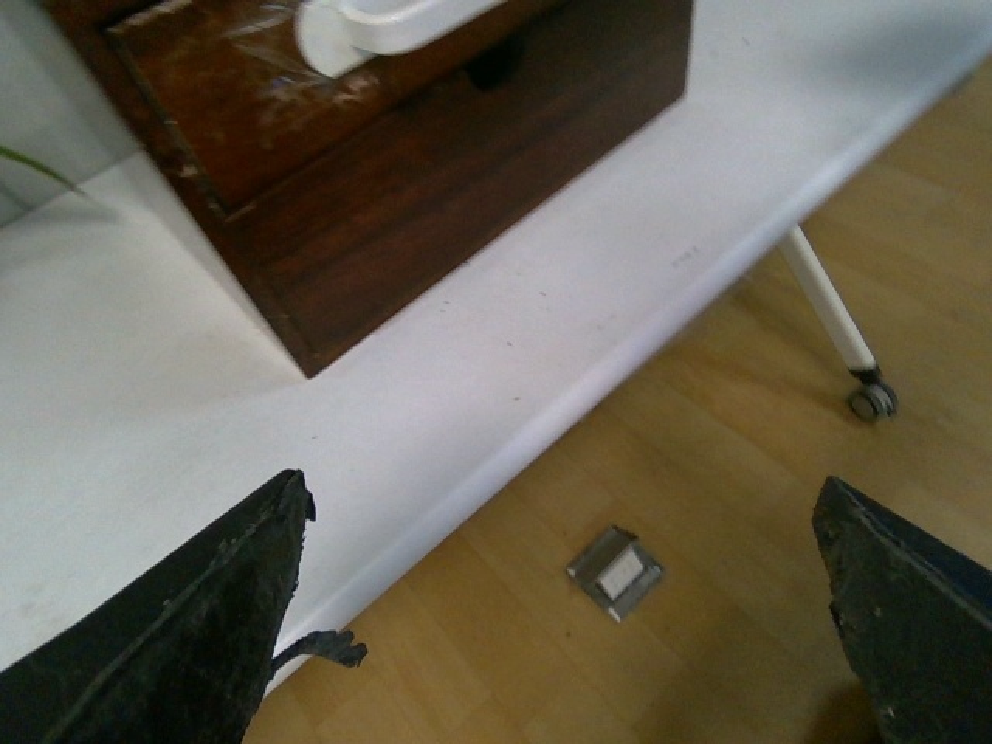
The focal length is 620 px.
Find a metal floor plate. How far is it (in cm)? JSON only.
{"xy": [616, 572], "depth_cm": 104.0}
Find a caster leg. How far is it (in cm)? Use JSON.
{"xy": [867, 400], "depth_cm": 114.5}
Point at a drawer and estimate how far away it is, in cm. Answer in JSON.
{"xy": [219, 93], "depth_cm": 24.4}
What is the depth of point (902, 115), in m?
0.419
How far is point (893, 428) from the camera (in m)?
1.121
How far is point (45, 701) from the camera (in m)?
0.056
